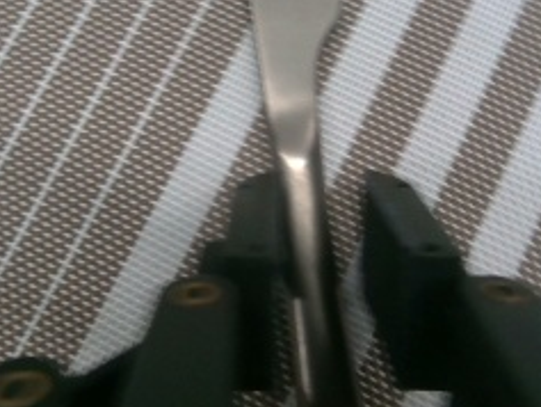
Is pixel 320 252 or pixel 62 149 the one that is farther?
pixel 62 149

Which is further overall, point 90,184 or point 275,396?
point 90,184

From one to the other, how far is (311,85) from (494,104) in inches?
1.68

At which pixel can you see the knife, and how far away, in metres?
(288,58), 0.110 metres

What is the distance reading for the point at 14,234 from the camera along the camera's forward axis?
0.366ft

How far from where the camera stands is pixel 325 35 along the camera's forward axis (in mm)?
113

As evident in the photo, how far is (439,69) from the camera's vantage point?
0.374ft

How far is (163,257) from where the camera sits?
0.363ft

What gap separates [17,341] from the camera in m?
0.109

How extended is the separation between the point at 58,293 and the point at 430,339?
0.079 meters

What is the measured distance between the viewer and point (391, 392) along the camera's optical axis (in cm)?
10.5

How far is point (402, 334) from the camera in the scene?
0.249 feet

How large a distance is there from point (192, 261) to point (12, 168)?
0.047 metres

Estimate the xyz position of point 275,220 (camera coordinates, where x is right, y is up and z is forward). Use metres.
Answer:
(0.001, -0.003, 0.081)

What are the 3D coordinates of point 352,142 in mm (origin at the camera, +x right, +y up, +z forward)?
(19, 14, 112)

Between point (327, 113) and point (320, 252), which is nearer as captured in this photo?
point (320, 252)

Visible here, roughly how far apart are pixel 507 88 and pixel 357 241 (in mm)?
55

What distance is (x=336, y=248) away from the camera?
9.3 centimetres
